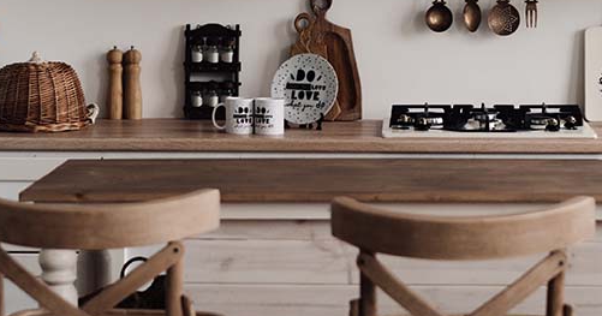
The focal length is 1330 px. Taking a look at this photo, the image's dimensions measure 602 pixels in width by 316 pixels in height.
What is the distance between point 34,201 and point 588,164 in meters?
1.22

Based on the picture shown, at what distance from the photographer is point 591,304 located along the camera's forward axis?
2.77 meters

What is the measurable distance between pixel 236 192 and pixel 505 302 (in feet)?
2.02

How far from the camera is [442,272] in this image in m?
2.80

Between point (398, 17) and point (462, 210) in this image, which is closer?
point (462, 210)

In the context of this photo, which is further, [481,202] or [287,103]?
[287,103]

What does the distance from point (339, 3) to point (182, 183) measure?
175 centimetres

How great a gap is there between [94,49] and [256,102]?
0.71m

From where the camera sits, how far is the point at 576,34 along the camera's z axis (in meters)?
4.26

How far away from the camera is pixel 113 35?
4.34 meters

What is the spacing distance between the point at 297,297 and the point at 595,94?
5.91 feet

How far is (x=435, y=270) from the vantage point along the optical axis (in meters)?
2.80

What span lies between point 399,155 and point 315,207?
1.10 metres

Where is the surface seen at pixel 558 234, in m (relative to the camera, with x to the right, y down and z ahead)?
(0.42, 0.13, 2.17)

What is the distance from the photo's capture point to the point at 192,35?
4.29 m

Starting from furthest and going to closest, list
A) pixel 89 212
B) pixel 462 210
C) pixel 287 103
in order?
pixel 287 103 > pixel 462 210 > pixel 89 212

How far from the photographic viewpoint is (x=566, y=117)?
3.95 metres

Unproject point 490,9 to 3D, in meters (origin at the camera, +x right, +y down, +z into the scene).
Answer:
(0.61, -0.48, 4.25)

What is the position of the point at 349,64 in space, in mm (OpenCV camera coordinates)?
(154, -301, 4268)

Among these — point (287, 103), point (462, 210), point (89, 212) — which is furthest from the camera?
point (287, 103)

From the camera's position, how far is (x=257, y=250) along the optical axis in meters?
2.77

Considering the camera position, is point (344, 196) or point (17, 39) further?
point (17, 39)

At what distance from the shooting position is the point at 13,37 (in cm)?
435
